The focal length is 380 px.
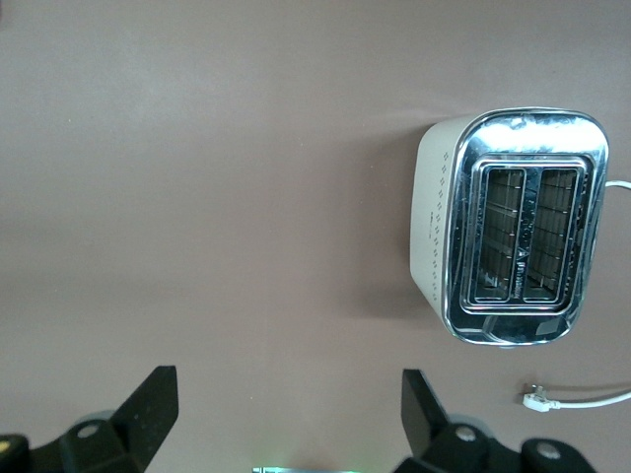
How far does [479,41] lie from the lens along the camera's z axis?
51.4 cm

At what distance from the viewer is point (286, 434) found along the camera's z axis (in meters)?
0.649

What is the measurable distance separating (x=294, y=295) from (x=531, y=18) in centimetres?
51.0

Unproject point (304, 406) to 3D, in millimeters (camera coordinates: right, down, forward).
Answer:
(-23, 282, 637)

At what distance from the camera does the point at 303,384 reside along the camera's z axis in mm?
628

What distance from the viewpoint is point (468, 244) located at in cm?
39.2

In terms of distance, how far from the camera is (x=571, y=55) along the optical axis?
1.697 feet

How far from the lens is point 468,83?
52.5 centimetres

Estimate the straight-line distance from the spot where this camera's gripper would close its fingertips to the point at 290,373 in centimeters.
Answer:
48.8

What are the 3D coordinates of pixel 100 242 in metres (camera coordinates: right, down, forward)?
(-0.330, 0.007, 0.574)

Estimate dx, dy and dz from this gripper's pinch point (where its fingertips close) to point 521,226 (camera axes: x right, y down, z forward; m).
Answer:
(0.220, -0.072, 0.228)

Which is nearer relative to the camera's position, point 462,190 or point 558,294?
point 462,190

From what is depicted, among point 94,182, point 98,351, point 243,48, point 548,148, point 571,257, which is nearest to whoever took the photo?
point 548,148

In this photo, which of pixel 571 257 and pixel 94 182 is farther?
pixel 94 182

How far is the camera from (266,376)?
0.624m

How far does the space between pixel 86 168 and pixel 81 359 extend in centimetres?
31.1

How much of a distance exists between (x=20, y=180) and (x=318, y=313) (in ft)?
1.590

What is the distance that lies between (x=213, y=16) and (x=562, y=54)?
477 millimetres

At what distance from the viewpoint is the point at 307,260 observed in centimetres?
58.1

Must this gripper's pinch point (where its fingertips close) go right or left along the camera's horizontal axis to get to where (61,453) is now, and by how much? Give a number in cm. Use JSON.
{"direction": "left", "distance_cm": 5.5}

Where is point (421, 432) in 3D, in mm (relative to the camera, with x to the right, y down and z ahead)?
(32, 61, 119)

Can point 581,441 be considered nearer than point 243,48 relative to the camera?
No

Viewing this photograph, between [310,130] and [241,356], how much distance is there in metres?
0.370

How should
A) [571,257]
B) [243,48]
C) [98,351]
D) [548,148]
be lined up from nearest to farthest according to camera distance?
1. [548,148]
2. [571,257]
3. [243,48]
4. [98,351]

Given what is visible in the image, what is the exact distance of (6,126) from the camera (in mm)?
537

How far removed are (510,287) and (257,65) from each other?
0.424 metres

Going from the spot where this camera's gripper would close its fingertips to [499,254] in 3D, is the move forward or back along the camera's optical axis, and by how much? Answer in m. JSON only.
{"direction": "forward", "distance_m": 0.254}
